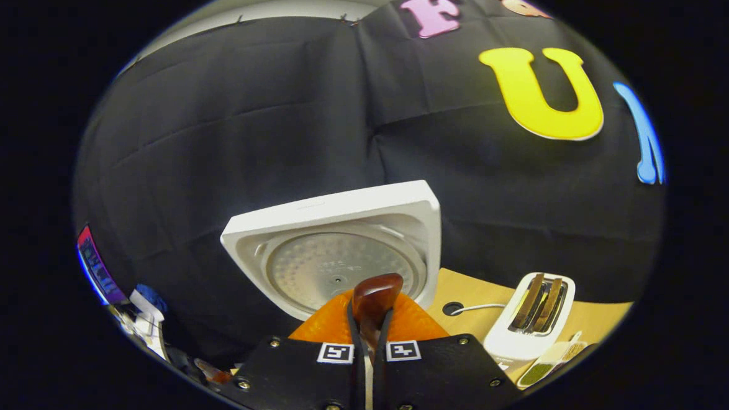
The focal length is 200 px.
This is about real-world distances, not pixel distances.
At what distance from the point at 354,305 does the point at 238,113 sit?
0.80m

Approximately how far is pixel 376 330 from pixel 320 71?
868mm

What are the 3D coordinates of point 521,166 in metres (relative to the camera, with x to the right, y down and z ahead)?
(0.394, -0.109, 0.378)

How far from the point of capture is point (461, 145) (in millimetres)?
485

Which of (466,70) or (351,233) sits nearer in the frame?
(351,233)

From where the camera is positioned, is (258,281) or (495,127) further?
(495,127)

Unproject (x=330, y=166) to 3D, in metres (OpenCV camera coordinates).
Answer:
(-0.129, -0.164, 0.725)

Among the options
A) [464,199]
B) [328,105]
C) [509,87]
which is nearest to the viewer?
[509,87]

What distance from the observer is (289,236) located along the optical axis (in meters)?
0.17

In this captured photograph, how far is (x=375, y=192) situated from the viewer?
6.86 inches

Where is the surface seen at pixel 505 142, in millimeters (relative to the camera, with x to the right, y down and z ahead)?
(359, -180, 390)

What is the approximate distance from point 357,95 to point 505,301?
0.84 m

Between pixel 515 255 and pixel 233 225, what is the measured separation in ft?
2.37

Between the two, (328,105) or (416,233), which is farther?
(328,105)

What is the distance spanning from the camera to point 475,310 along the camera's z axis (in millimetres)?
370

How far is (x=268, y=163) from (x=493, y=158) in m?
0.75

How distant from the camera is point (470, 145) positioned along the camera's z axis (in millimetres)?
468

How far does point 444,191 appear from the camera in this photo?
0.56 m

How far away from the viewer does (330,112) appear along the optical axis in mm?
659

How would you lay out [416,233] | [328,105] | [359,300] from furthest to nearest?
[328,105]
[416,233]
[359,300]

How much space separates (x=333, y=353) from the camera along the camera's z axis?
0.06m

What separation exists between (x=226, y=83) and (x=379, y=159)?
2.342ft

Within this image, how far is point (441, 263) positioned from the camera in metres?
0.65
